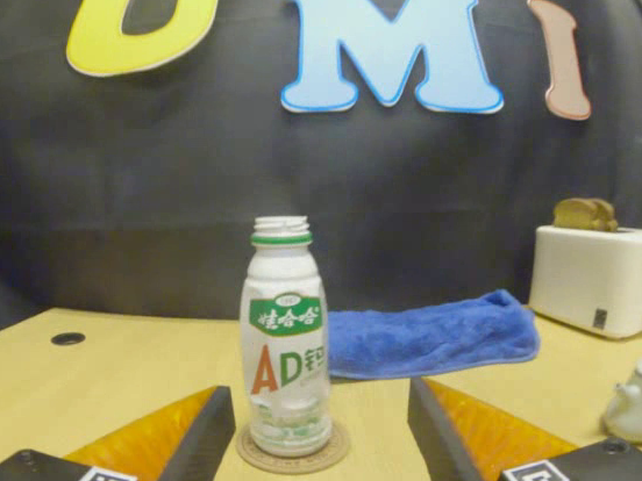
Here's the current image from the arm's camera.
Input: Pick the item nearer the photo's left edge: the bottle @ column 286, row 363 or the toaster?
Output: the bottle
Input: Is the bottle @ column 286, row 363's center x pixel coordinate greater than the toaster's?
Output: no
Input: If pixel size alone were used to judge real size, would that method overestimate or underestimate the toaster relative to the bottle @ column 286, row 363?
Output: underestimate
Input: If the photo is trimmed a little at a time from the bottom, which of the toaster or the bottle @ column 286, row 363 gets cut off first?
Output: the bottle
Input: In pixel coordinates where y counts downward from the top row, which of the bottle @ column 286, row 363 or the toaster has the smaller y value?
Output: the toaster
